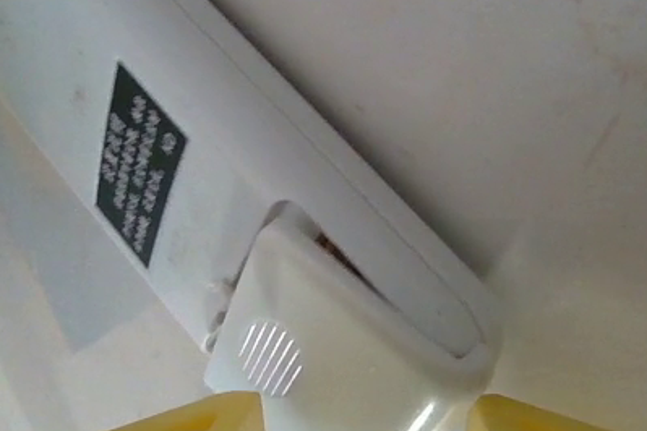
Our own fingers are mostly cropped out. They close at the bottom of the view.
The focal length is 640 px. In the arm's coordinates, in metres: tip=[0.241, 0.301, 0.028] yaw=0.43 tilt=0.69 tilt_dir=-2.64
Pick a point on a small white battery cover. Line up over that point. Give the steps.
Small white battery cover: at (328, 366)
Where the gripper would land: (365, 423)
Offset right in the image ≈ -0.004 m
Offset up in the image ≈ 0.012 m
Image right, in the arm's axes = (cos(yaw), sin(yaw)) = (cos(0.43), sin(0.43)) = (0.909, 0.417)
Image up, in the arm's axes = (-sin(yaw), cos(yaw)) = (-0.417, 0.909)
Move = offset right × image right + offset up × image up = -0.004 × (0.909, 0.417) + 0.012 × (-0.417, 0.909) = (-0.009, 0.009) m
Target = tip + move = (0.241, 0.301) + (-0.009, 0.009) = (0.232, 0.310) m
Distance to move = √((-0.009)² + 0.009²) = 0.013 m
Already lined up (within 0.02 m)? 0.013 < 0.02, so yes
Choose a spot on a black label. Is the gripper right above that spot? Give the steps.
Black label: at (141, 164)
Where the gripper would land: (365, 423)
Offset right in the image ≈ -0.044 m
Offset up in the image ≈ 0.030 m
Image right, in the arm's axes = (cos(yaw), sin(yaw)) = (cos(0.43), sin(0.43)) = (0.909, 0.417)
Image up, in the arm's axes = (-sin(yaw), cos(yaw)) = (-0.417, 0.909)
Move = offset right × image right + offset up × image up = -0.044 × (0.909, 0.417) + 0.030 × (-0.417, 0.909) = (-0.053, 0.009) m
Target = tip + move = (0.241, 0.301) + (-0.053, 0.009) = (0.188, 0.310) m
Distance to move = √((-0.053)² + 0.009²) = 0.054 m
Lined up (within 0.02 m)? 0.054 ≥ 0.02, so no
